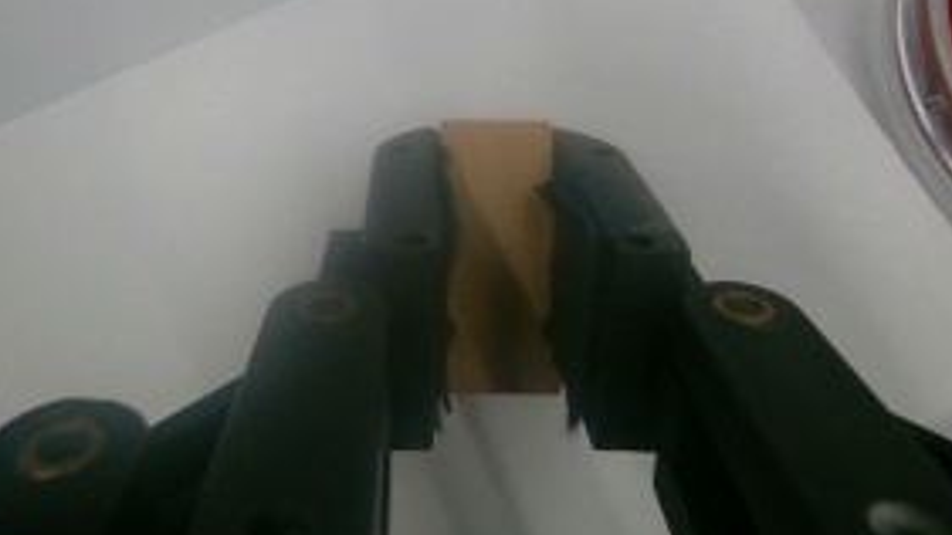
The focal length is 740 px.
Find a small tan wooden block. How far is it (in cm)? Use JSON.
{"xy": [496, 275], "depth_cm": 9.4}
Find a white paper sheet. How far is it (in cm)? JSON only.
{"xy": [225, 157], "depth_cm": 12.2}
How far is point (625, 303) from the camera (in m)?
0.075
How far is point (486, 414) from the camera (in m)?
0.105
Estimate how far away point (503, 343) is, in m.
0.093
